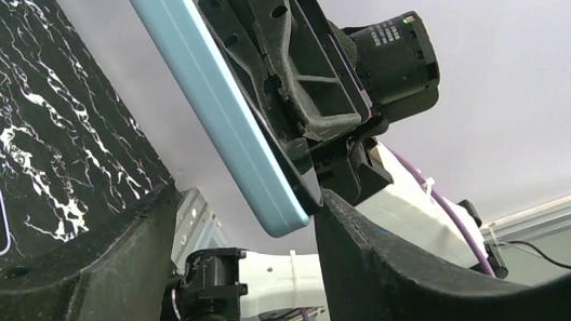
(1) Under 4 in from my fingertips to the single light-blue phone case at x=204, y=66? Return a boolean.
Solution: True
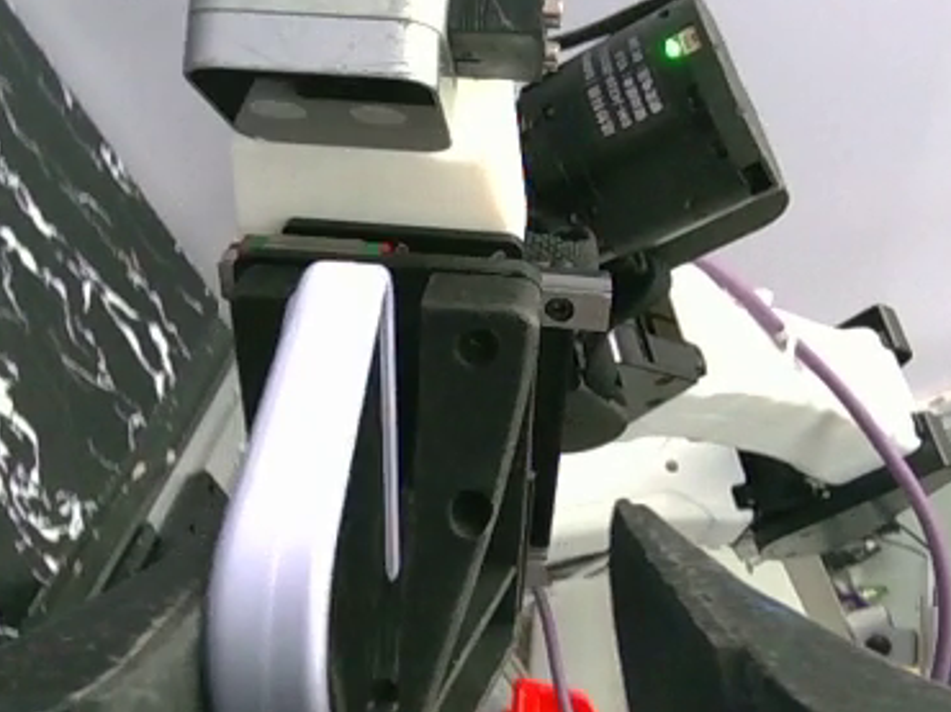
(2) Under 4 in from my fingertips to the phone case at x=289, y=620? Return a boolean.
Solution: True
